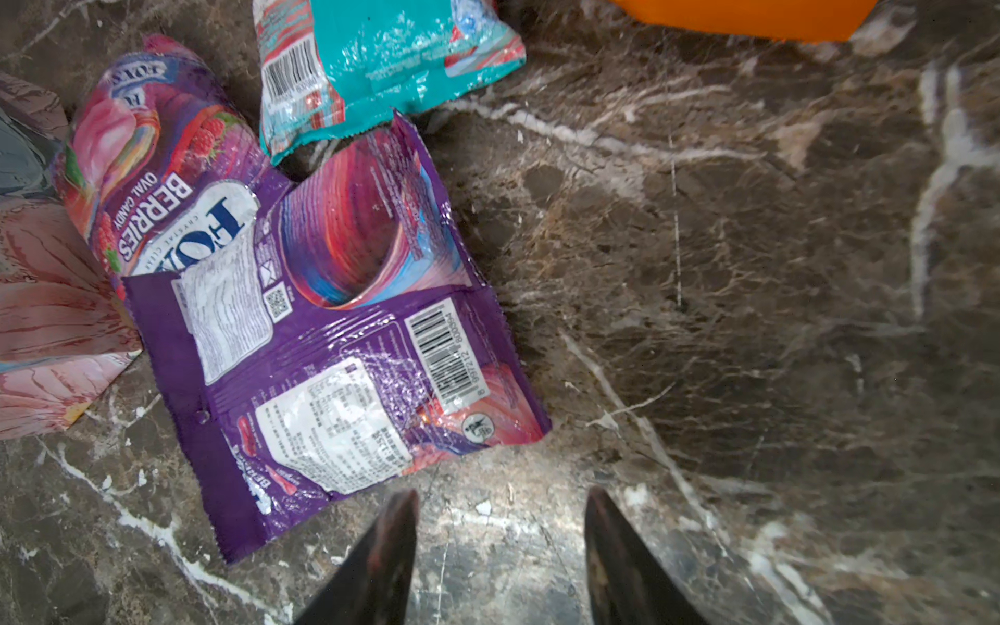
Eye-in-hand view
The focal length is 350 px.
The distance between the lens and the purple packet at column 335, row 347 is 13.0 cm.
The purple packet at column 335, row 347 is approximately 11.3 cm in width.
